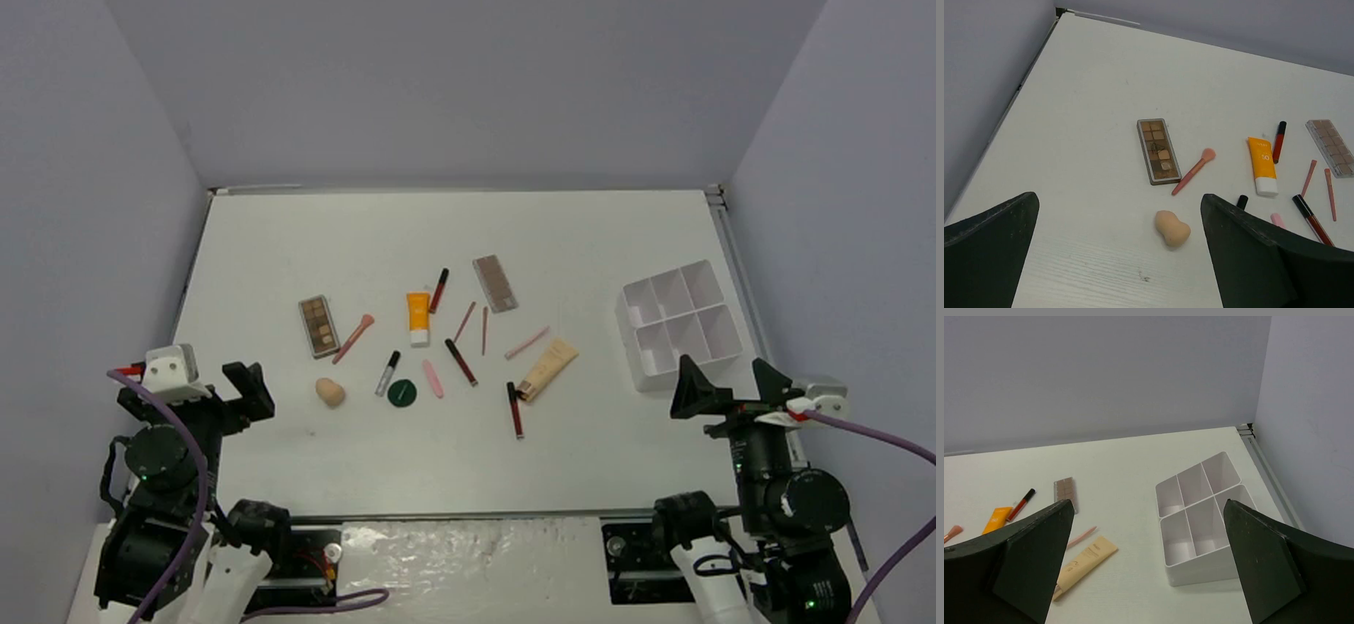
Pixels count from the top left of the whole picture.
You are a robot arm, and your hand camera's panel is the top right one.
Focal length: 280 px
How far is the orange tube @ (1261, 166) from my fingertips?
(A) 15.6 inches (B) 32.2 inches
A
what's the side-to-side gap from the fingers to the pink brush @ (1194, 170)
(A) left 4.4 inches (B) right 4.4 inches
B
How much more must the gripper move forward for its fingers to be level with the beige sponge @ (1172, 228)?
(A) 3.7 inches (B) 7.7 inches (C) 1.8 inches (D) 0.9 inches
A
The pink brush @ (1194, 170): still ahead of the fingertips after they advance 14 inches in the direction they face?
(A) No (B) Yes
A
Which way should I jog the tool to line it up with the beige sponge @ (1172, 228), left or right?
(A) right (B) left
A
